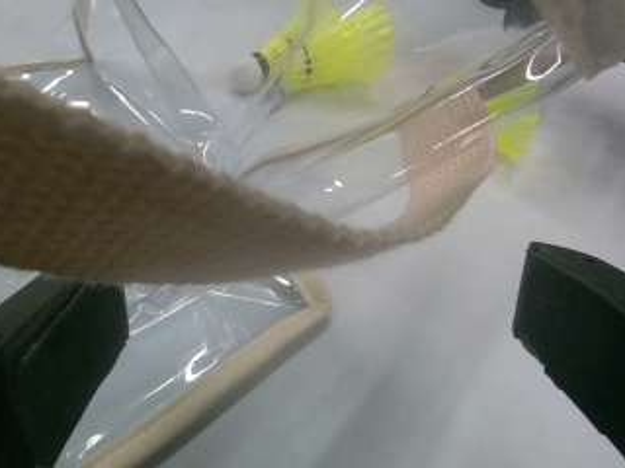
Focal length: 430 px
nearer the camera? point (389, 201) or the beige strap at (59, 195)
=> The beige strap at (59, 195) sits closer.
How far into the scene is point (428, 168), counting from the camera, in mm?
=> That's 121 millimetres.
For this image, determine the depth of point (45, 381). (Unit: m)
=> Approximately 0.060 metres.
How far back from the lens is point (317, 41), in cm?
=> That's 28.5 centimetres.
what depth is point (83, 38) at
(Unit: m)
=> It's about 0.288 metres away.
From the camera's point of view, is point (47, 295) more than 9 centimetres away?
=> no
